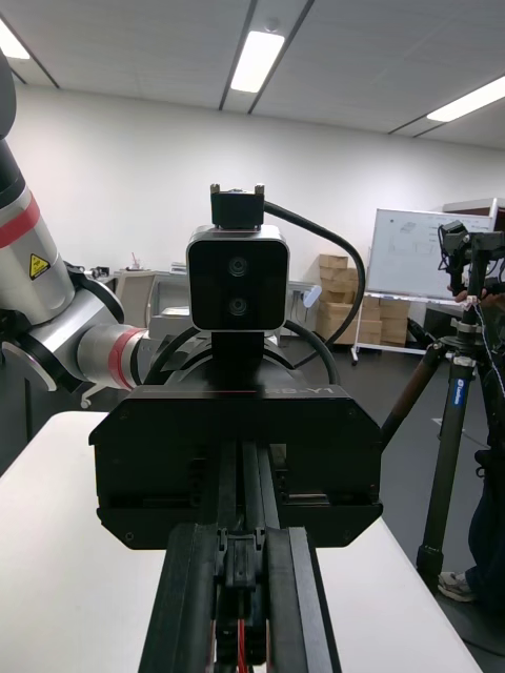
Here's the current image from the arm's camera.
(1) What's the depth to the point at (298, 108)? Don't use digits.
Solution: four hundred sixty-six centimetres
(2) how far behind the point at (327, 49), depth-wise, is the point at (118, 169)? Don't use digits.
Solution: one hundred forty-five centimetres
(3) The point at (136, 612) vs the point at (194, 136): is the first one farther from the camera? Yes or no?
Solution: no
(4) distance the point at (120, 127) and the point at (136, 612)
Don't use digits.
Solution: five hundred twenty-three centimetres
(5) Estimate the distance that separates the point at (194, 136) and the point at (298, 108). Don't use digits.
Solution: one hundred twenty-four centimetres
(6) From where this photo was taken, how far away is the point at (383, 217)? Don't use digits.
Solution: four hundred twenty-nine centimetres
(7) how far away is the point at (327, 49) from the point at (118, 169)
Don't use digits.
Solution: two hundred sixty-four centimetres
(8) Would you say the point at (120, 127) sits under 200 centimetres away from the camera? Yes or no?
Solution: no
